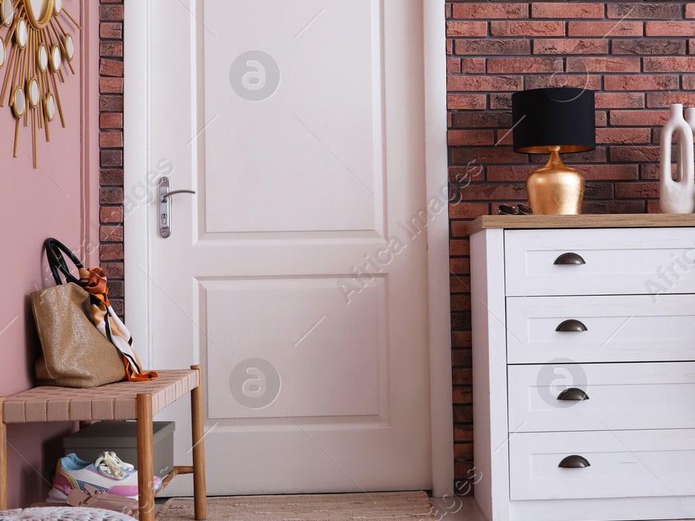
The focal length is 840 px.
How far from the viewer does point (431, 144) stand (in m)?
2.82

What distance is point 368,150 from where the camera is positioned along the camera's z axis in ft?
9.49

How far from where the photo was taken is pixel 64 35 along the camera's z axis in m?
2.50

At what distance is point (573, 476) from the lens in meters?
2.41

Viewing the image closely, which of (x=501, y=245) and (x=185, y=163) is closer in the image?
(x=501, y=245)

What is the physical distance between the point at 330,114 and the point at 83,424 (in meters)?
1.29

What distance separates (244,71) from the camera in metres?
2.90

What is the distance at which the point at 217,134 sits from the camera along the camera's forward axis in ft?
9.52

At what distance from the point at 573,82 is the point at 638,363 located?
1005 mm

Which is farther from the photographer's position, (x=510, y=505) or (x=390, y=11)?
(x=390, y=11)

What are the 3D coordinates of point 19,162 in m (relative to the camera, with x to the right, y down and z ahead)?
(-0.84, -0.25, 2.21)

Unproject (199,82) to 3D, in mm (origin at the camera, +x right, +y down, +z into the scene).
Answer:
(-507, -614, 2906)

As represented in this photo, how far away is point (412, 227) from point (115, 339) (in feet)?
3.50

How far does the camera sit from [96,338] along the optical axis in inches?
89.0

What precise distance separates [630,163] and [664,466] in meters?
1.02

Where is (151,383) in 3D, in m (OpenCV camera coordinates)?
(-0.50, 0.32, 2.22)

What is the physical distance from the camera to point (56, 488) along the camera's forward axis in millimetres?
2214

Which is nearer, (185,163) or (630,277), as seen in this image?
(630,277)

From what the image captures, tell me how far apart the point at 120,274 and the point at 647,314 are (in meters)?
1.71

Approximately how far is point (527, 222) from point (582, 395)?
524 millimetres

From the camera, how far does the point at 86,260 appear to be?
9.06ft
